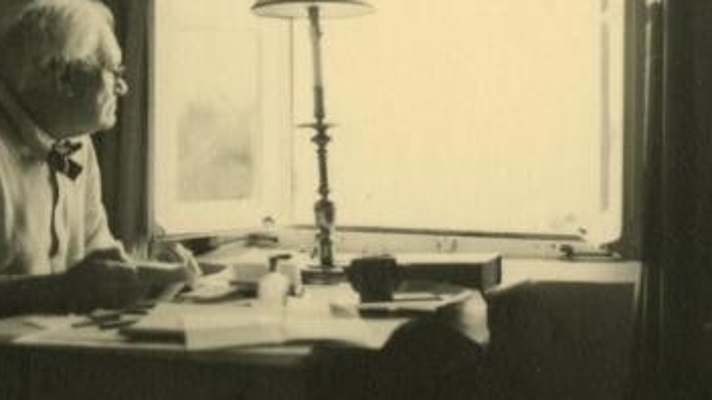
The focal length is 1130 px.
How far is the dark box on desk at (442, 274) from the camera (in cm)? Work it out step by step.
Edge pixels: (397, 269), (502, 273)
Physical span ≈ 21.0 cm
Span in the image = √((502 - 397)² + (273 - 269)²) = 105 px
Depth = focal length × physical span / span in the image = 1130 × 21.0 / 105 = 226.0 cm
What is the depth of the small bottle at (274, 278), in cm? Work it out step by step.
Edge pixels: (273, 256), (273, 304)
Physical span ≈ 9.6 cm
Span in the image = 304 - 256 = 48 px
Depth = focal length × physical span / span in the image = 1130 × 9.6 / 48 = 226.0 cm
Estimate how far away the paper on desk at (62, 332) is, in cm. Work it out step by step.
Edge pixels: (19, 338), (119, 335)
Physical span ≈ 15.4 cm
Span in the image = √((119 - 19)² + (338 - 335)²) = 100 px
Depth = focal length × physical span / span in the image = 1130 × 15.4 / 100 = 174.0 cm
